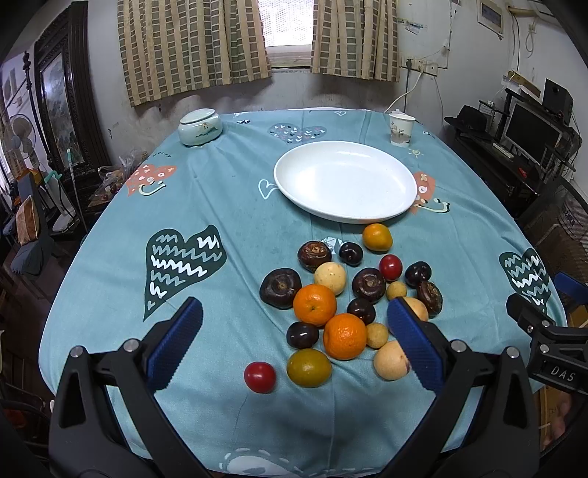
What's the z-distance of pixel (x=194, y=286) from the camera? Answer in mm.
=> Close to 262 mm.
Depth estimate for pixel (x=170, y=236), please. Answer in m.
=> Its depth is about 0.323 m.
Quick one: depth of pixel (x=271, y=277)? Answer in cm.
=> The depth is 24.9 cm.
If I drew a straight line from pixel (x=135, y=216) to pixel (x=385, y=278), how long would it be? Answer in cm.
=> That's roughly 44.1 cm.
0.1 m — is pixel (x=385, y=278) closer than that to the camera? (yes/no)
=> no
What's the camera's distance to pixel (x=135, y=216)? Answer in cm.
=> About 36.0 cm.
